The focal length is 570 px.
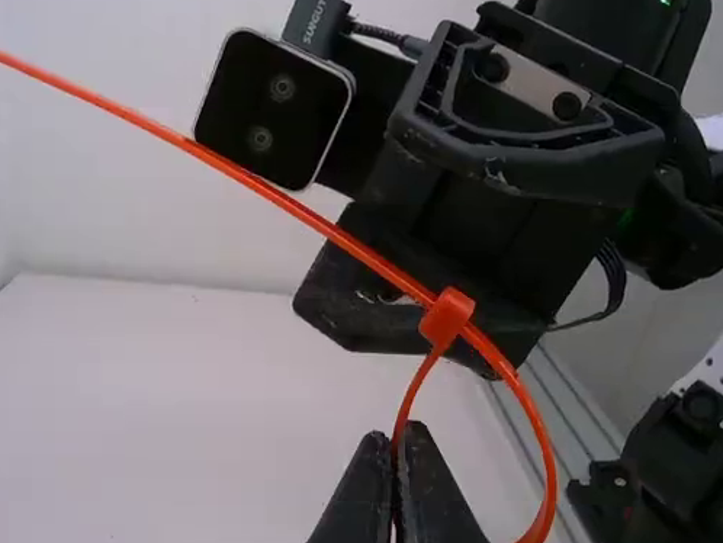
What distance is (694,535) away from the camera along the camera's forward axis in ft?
1.37

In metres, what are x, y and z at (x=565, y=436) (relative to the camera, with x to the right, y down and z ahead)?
(0.233, 0.188, 0.641)

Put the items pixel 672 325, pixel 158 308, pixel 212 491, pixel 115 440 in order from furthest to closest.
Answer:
pixel 672 325, pixel 158 308, pixel 115 440, pixel 212 491

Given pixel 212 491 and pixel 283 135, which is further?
pixel 212 491

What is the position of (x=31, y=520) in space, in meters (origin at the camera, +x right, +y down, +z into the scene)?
(-0.275, 0.207, 0.492)

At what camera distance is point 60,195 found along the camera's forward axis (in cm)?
85.7

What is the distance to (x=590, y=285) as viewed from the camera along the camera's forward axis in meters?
1.03

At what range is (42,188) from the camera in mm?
849

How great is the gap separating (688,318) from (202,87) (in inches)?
37.84

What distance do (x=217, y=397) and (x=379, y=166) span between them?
56.6 centimetres

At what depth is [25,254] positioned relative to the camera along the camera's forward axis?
0.89m

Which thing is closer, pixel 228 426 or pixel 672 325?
pixel 228 426

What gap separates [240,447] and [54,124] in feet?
1.77

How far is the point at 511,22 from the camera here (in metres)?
0.16

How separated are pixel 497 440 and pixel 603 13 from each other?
1.850ft

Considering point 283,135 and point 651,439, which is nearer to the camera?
point 283,135

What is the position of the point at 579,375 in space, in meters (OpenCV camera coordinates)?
(0.425, 0.202, 1.084)

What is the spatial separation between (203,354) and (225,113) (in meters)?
0.63

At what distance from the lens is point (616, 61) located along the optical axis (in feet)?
0.51

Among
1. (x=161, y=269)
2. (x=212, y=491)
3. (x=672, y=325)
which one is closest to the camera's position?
(x=212, y=491)

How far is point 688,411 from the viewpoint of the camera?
1.356ft

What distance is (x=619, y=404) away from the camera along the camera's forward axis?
1126 millimetres

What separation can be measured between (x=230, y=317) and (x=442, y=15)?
54.3 centimetres
